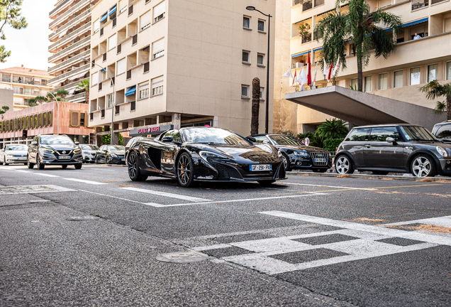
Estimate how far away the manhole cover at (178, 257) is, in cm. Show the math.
Endpoints: (155, 258), (208, 256)
Physical span ≈ 39.3 cm
Span in pixels = √((208 - 155)² + (258 - 256)²) = 53 px
Focal length ≈ 460 px
Depth = focal length · physical span / span in pixels = 460 · 39.3 / 53 = 341.1 cm
